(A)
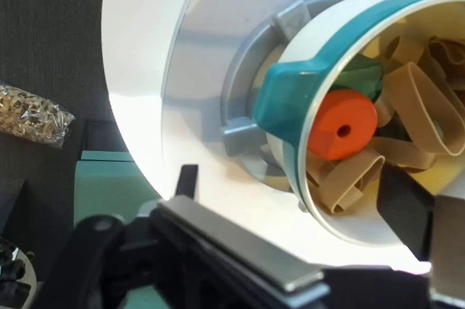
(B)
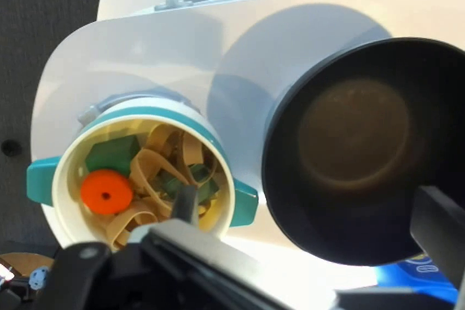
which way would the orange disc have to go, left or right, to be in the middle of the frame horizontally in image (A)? left
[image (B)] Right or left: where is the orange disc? left
